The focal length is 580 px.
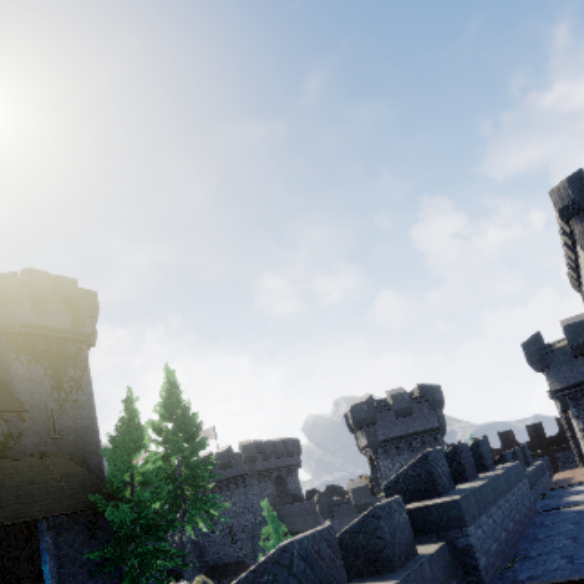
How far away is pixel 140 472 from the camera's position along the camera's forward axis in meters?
29.3

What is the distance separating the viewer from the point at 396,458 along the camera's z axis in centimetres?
4296

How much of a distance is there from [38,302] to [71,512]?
1338cm

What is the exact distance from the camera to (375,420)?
142ft

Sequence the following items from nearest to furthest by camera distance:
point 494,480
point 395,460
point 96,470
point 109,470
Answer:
point 494,480 < point 109,470 < point 96,470 < point 395,460

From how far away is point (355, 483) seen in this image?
1657 inches

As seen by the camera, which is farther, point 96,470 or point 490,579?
point 96,470

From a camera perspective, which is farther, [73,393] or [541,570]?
[73,393]

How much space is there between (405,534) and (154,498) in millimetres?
22360

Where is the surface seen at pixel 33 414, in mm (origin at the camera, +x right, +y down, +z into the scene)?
(-14957, 7214, 32258)

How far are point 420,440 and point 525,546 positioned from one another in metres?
30.3

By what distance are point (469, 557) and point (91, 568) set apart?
24252 mm

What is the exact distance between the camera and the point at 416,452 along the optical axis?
4315cm

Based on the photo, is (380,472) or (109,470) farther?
(380,472)

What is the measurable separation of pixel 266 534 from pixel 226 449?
16736 millimetres

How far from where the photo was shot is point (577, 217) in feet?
96.0

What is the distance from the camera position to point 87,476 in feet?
102

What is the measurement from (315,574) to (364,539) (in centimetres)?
249

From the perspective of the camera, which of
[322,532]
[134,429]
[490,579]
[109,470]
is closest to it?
[322,532]

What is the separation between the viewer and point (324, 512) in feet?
141

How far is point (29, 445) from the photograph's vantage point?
31.3 meters

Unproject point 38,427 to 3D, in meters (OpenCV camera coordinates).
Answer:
(-14.66, 7.95, 32.26)

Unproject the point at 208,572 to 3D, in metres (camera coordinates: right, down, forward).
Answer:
(-8.40, 28.14, 55.71)
